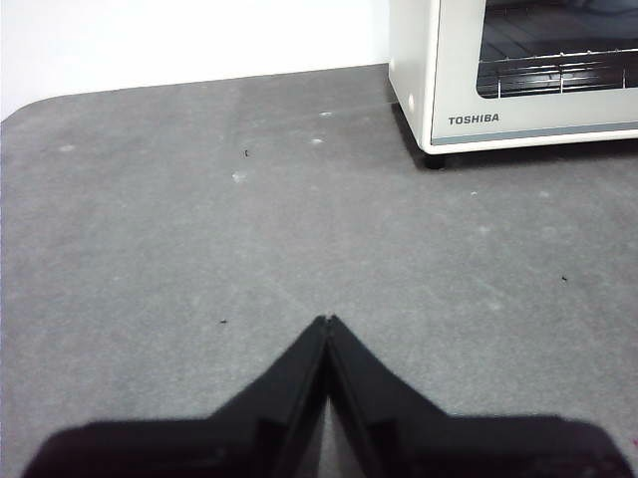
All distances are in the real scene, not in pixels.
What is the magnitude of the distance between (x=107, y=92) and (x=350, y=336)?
69.3 cm

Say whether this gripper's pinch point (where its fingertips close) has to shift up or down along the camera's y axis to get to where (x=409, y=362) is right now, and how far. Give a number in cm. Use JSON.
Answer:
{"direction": "down", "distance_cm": 3.7}

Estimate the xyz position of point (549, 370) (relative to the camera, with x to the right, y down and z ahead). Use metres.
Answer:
(0.115, 0.068, 0.234)

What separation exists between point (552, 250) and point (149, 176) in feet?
1.184

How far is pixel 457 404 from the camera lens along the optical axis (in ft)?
0.729

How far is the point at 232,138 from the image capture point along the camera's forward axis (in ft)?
1.648

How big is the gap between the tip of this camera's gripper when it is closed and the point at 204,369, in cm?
15.0

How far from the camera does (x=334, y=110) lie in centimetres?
54.9

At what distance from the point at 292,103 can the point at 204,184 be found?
211mm

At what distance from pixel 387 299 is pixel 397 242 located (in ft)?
0.196

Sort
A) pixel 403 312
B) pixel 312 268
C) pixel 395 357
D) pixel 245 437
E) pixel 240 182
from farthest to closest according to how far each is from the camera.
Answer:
1. pixel 240 182
2. pixel 312 268
3. pixel 403 312
4. pixel 395 357
5. pixel 245 437

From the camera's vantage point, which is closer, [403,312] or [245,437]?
[245,437]

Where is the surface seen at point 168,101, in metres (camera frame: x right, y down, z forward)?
(-0.216, -0.190, 0.623)

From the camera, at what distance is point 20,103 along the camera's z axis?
26.63 inches

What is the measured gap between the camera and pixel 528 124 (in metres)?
0.372

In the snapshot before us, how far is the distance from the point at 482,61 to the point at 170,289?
0.922 feet

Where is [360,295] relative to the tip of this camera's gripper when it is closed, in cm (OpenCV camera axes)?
(2.1, 0.6, 16.6)

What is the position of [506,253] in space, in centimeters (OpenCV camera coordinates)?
(12.4, 1.0, 31.2)

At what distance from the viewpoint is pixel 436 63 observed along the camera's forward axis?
342 millimetres

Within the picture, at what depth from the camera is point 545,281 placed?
28.7cm

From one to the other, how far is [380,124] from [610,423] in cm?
37.2

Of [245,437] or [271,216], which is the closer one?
[245,437]

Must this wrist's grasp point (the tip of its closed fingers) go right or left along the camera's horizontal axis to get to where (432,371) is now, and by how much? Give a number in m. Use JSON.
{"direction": "right", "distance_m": 0.055}

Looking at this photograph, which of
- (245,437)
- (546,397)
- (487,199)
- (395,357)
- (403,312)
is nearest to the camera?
(245,437)

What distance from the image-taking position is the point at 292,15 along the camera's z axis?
0.639 m

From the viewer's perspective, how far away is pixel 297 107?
56.8 cm

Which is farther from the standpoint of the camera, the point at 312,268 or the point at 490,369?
the point at 312,268
